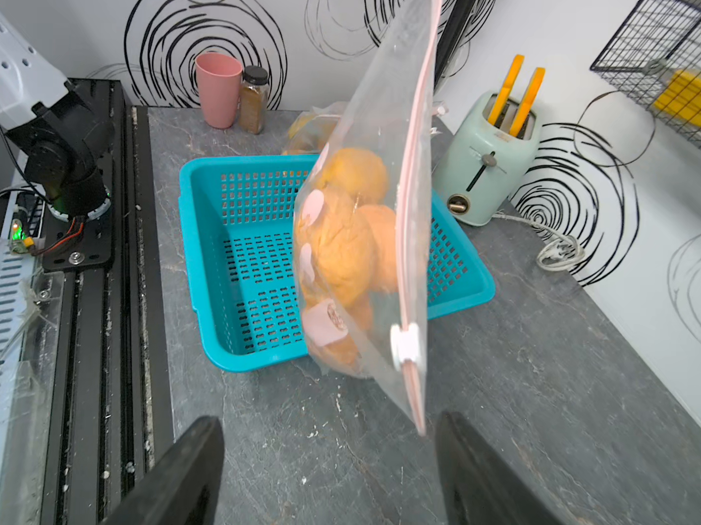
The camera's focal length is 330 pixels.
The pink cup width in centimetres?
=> Somewhere near 7.0 centimeters.
